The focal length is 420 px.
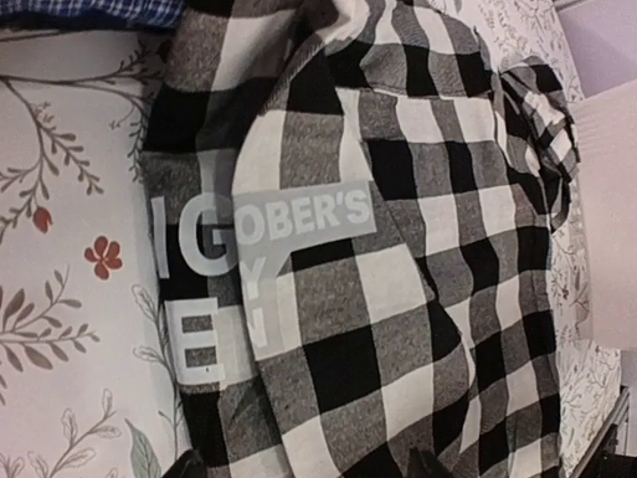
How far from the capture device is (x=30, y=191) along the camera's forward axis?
145 millimetres

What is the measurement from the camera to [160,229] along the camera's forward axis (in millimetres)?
168

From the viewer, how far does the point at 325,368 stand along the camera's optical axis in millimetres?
192

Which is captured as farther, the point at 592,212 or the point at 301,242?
the point at 592,212

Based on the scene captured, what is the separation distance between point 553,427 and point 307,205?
324mm

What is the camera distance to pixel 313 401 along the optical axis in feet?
0.613

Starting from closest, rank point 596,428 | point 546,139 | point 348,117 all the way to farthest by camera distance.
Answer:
point 348,117
point 546,139
point 596,428

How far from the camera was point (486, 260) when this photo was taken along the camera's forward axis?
0.312m

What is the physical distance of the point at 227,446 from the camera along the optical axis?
166 mm

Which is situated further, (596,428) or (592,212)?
(596,428)

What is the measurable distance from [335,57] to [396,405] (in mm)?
201

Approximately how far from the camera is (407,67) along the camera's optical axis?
277mm

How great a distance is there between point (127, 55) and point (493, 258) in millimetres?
288

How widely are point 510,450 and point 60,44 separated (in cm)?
42.9

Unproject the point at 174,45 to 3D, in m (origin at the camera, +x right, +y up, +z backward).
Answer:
(-0.053, 0.073, -0.141)

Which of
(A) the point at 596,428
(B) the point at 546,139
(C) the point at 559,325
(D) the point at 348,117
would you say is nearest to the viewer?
(D) the point at 348,117

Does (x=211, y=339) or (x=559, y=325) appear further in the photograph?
(x=559, y=325)

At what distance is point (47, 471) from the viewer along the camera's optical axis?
0.436 feet

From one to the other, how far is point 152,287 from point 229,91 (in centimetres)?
9.0

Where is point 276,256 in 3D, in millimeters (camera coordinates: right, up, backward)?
(-18, -7, -179)

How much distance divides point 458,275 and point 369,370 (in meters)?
0.118

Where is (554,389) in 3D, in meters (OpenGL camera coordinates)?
(0.217, -0.135, -0.329)

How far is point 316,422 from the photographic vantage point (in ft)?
0.612
